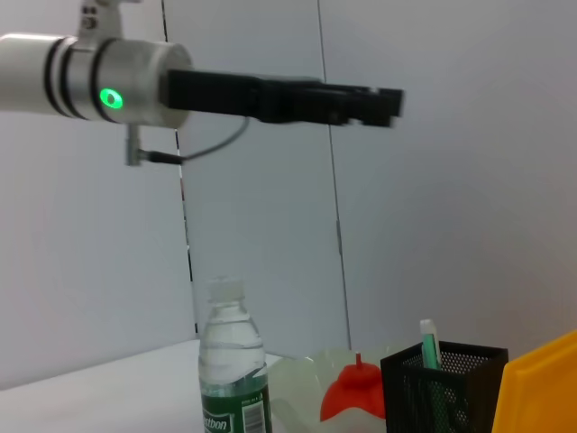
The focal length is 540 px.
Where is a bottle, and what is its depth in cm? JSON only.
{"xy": [233, 378], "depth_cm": 47.2}
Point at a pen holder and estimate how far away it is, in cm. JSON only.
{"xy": [452, 399], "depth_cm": 39.1}
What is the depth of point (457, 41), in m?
0.591
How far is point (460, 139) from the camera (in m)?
0.600
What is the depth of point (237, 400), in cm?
46.7
